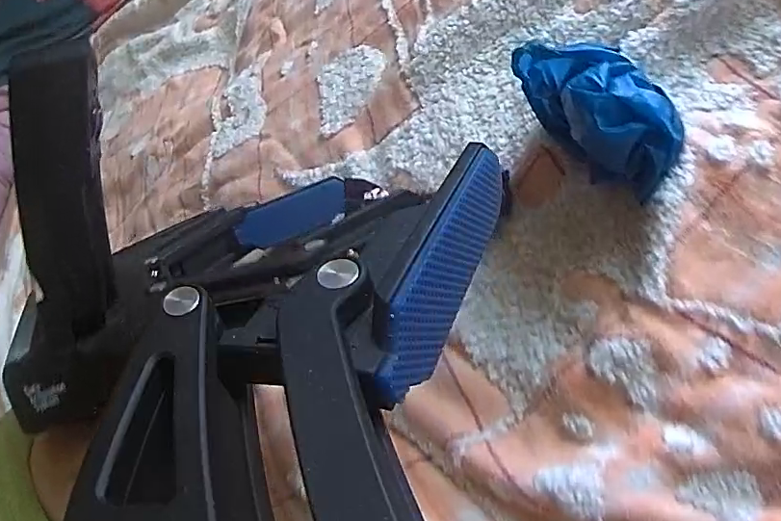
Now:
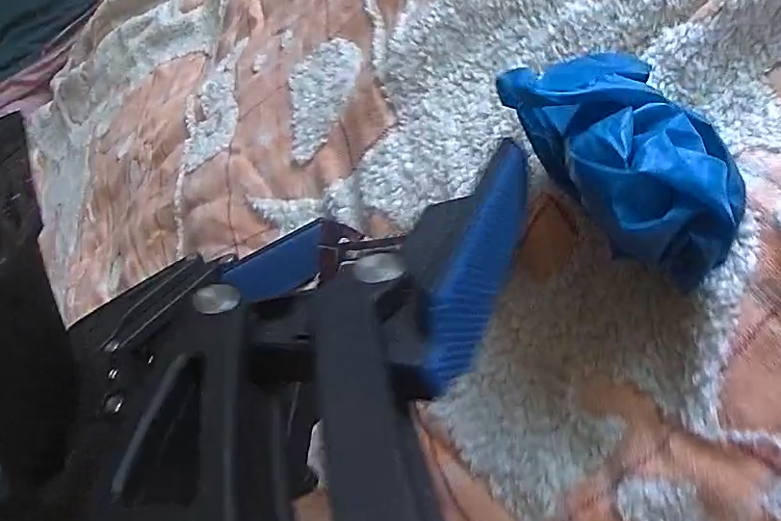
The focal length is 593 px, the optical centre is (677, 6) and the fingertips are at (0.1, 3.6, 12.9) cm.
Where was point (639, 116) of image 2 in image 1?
[613, 68]
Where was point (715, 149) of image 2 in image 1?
[664, 99]
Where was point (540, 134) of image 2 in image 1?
[540, 92]
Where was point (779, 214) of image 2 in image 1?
[708, 147]
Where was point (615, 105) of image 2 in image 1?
[597, 59]
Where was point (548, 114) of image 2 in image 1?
[550, 67]
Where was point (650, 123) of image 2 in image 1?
[620, 73]
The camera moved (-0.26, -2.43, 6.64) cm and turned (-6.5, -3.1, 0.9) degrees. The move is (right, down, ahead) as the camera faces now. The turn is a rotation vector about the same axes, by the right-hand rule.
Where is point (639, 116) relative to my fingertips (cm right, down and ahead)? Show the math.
Match in image 1: (613, 68)
Lens distortion: small
With the camera's turn undone = (613, 68) rotated by (6.5, 3.1, -0.9) degrees = (646, 1)
Disparity in y = 1 - 116 = -115 px
Pixels from centre = 1 - 6 = -5 px
Depth = (focal length * move down - pixels from centre * move ahead) / disparity = (593 * (-2.43) - (-5) * 6.64) / (-115) = (-1440.99 - (-33.2)) / (-115) = -1407.79 / (-115) = 12.2 cm
Right of the camera = (x - centre x) * depth / focal length = (639 - 677) * 12.2 / 593 = -0.8 cm
Down from the camera = (y - centre y) * depth / focal length = (116 - 6) * 12.2 / 593 = 2.3 cm
From the fingertips = (right, down, depth) - fingertips = (-0.8, 2.3, 12.2) - (0.1, 3.6, 12.9) = (-0.9, -1.3, -0.7) cm
Between the fingers? maybe
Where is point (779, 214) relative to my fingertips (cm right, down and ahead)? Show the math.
Match in image 1: (708, 147)
Lens distortion: small
With the camera's turn undone = (708, 147) rotated by (6.5, 3.1, -0.9) degrees = (741, 77)
Disparity in y = 77 - 214 = -137 px
Pixels from centre = 77 - 6 = 71 px
Depth = (focal length * move down - pixels from centre * move ahead) / disparity = (593 * (-2.43) - 71 * 6.64) / (-137) = (-1440.99 - 471.44) / (-137) = -1912.43 / (-137) = 14.0 cm
Right of the camera ≈ 2.5 cm
Down from the camera ≈ 5.2 cm
From the fingertips = (right, down, depth) - fingertips = (2.5, 5.2, 14.0) - (0.1, 3.6, 12.9) = (2.4, 1.6, 1.1) cm
Between the fingers? maybe
